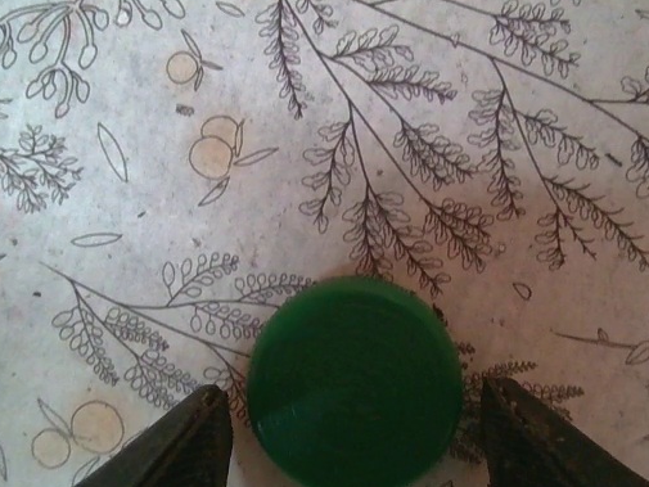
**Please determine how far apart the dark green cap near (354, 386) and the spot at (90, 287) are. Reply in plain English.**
~6.0 cm

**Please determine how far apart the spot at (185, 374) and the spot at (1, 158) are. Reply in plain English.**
~6.2 cm

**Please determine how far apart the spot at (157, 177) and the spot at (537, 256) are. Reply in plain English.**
~7.9 cm

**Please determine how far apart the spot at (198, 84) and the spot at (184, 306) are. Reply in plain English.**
~4.6 cm

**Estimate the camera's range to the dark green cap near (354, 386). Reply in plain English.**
Somewhere near 8.7 cm.

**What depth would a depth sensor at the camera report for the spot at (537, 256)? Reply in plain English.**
Estimated at 9.6 cm.

